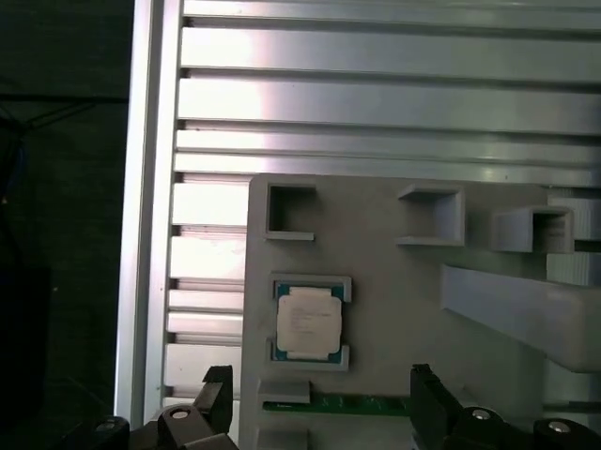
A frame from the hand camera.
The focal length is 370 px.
Q: How far from the camera would you say point 309,403 is?
A: 24.7 centimetres
Q: Please verify whether the lens is less than 10 centimetres from point 559,300. Answer yes or no.
A: no
Q: How far from the camera would you say point 514,80 is?
A: 27.9 centimetres
Q: Point 99,159 is how far from the camera?
A: 113.7 centimetres
Q: I need to know which is nearer the camera, point 17,202 or point 203,95.
A: point 203,95
